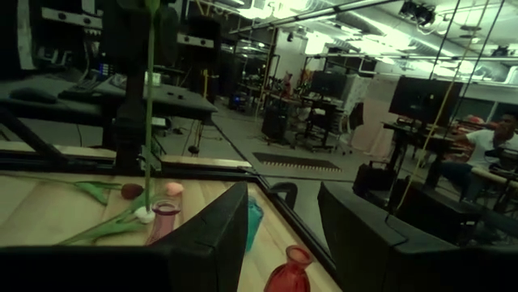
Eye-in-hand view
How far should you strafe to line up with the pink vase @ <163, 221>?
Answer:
Left: 12.1 cm.
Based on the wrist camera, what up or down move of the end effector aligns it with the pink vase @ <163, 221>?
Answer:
Down: 12.5 cm.
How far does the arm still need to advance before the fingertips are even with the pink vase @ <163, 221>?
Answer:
15.1 cm.
